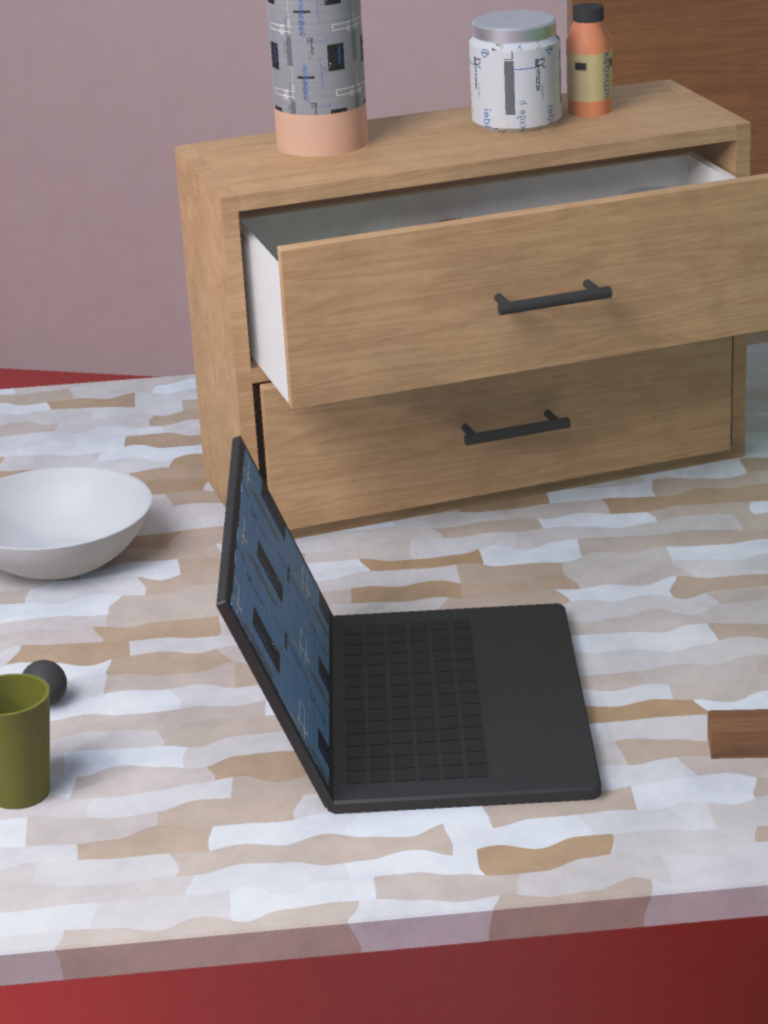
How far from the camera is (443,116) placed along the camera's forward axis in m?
2.26

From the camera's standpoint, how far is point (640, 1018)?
116.70 inches

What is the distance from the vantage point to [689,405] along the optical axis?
89.50 inches

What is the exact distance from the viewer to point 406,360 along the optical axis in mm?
2039

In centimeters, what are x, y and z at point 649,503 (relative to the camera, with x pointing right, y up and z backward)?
(26.1, 0.8, -224.1)

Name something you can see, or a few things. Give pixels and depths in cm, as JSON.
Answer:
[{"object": "bottle", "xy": [589, 62], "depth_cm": 221.0}, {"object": "laptop", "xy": [402, 681], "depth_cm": 191.5}]

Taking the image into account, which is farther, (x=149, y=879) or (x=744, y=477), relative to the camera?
(x=744, y=477)

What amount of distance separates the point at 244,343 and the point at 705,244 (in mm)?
433

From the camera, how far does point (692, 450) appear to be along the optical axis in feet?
7.53

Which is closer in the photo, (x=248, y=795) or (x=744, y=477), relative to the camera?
(x=248, y=795)

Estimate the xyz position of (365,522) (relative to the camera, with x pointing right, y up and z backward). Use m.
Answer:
(-0.018, -0.010, -2.225)

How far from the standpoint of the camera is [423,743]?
1822 mm

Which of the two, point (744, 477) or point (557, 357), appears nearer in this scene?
point (557, 357)

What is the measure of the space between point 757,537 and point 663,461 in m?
0.17

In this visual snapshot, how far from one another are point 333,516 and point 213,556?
12.2 centimetres

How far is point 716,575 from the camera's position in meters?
2.09

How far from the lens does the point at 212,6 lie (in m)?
4.73

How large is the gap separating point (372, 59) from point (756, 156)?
154.0cm
